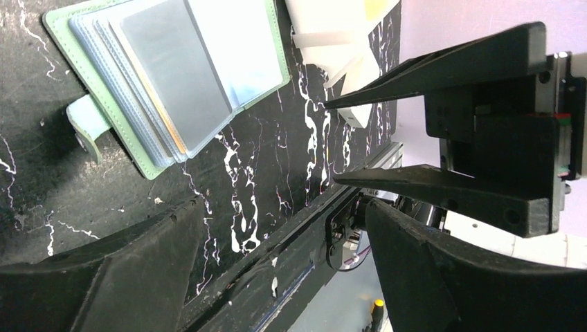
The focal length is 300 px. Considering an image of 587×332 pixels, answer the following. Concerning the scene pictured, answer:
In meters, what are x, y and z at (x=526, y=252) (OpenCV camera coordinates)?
(0.301, 0.106, 0.373)

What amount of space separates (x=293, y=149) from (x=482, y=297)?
28.8 cm

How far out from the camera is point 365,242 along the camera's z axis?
618 millimetres

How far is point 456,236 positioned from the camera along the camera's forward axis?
407 mm

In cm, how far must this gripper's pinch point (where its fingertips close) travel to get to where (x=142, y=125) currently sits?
10.0

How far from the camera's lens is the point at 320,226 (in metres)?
0.439

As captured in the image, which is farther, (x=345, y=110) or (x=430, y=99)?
(x=345, y=110)

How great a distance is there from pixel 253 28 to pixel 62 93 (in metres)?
0.141

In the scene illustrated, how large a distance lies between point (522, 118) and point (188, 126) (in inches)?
7.55

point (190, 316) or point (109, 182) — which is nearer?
point (109, 182)

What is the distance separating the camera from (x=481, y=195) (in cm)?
16.1

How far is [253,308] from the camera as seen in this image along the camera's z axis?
0.330m

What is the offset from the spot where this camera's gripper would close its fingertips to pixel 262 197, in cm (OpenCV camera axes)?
(-2.4, 1.2, 16.0)

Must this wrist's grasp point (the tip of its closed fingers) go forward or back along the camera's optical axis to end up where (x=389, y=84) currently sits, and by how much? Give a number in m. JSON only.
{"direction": "forward", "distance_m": 0.032}

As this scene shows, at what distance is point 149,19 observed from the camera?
0.167m

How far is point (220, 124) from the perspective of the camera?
0.738 feet

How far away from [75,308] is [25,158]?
0.124 metres

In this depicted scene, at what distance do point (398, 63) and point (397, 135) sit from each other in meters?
0.174

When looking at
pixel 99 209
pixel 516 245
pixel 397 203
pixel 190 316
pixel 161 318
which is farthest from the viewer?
pixel 397 203

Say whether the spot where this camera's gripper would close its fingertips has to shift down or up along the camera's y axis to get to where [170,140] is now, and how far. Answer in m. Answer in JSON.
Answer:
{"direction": "up", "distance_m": 0.036}

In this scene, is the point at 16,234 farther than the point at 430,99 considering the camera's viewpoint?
No

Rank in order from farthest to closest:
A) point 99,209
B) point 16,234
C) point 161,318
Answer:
1. point 99,209
2. point 16,234
3. point 161,318

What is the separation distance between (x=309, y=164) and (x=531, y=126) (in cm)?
25.2

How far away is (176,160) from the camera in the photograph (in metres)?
0.200

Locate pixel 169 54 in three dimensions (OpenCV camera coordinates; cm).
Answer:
(-7.2, -7.0, 18.1)

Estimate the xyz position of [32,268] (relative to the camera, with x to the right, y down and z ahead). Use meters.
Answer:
(-0.050, 0.020, 0.058)

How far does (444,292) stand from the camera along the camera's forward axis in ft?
0.249
